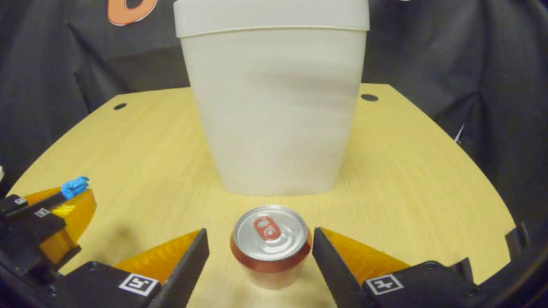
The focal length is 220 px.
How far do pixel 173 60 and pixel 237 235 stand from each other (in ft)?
2.54

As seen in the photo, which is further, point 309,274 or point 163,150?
point 163,150

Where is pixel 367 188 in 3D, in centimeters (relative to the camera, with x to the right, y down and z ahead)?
(14.8, 6.2, 31.5)

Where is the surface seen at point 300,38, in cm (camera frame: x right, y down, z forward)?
(2.5, -11.6, 16.6)

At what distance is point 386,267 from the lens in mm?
87

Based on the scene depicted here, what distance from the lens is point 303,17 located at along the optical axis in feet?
0.50

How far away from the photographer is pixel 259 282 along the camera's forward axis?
17.5 cm

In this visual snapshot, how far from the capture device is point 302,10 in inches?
5.78

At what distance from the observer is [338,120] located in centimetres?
23.2

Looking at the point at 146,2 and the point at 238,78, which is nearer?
the point at 238,78

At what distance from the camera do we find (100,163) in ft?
1.22

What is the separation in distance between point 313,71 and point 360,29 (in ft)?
0.23

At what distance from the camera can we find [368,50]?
59.8 centimetres

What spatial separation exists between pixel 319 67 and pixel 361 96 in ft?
1.56

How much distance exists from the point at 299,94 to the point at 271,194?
0.17 metres

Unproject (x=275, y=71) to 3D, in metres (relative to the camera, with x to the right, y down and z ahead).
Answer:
(0.002, -0.088, 0.192)

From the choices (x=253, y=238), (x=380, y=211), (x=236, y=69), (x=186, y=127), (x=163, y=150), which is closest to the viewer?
(x=253, y=238)

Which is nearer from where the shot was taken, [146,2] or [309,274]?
[309,274]

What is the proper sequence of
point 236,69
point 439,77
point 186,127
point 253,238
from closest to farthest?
point 253,238 → point 236,69 → point 186,127 → point 439,77

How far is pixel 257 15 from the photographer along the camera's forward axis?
0.496 feet

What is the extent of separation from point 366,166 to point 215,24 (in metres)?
0.33

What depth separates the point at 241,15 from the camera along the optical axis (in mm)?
151

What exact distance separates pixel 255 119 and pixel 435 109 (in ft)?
2.68
